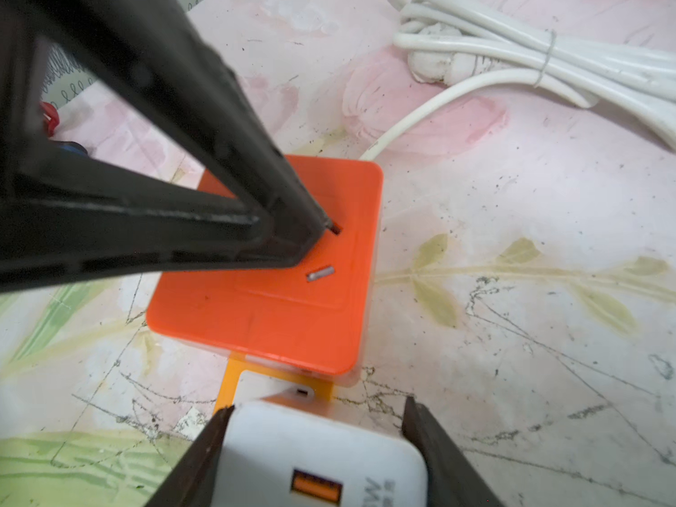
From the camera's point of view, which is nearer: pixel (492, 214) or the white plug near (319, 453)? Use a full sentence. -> Checking pixel (492, 214) against the white plug near (319, 453), the one with less depth is the white plug near (319, 453).
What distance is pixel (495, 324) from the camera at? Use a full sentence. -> From where the picture was taken, pixel (495, 324) is about 16.1 cm away.
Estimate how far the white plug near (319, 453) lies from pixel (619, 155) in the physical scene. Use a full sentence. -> The distance from pixel (619, 155) to the white plug near (319, 453) is 22.6 cm.
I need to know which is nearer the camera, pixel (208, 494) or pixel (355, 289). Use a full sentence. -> Between pixel (208, 494) and pixel (355, 289), the lens is nearest to pixel (208, 494).
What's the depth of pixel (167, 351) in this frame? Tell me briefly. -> Pixel (167, 351) sits 17.0 cm from the camera.
